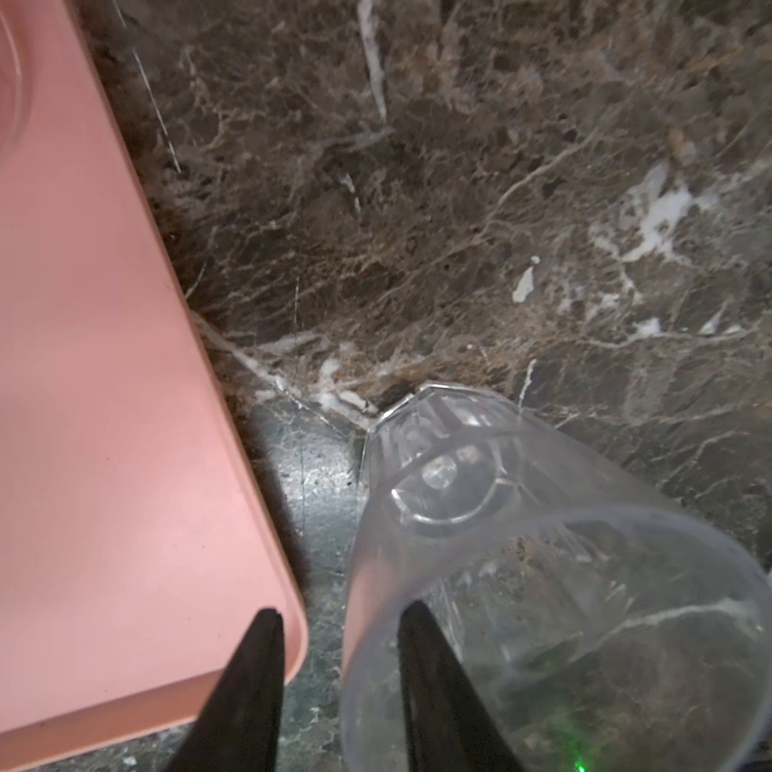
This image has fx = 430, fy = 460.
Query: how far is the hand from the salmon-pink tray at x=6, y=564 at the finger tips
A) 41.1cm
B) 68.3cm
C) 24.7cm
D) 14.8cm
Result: D) 14.8cm
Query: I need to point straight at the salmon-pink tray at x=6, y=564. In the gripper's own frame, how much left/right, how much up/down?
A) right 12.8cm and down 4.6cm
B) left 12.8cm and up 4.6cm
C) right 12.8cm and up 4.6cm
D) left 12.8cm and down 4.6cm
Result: D) left 12.8cm and down 4.6cm
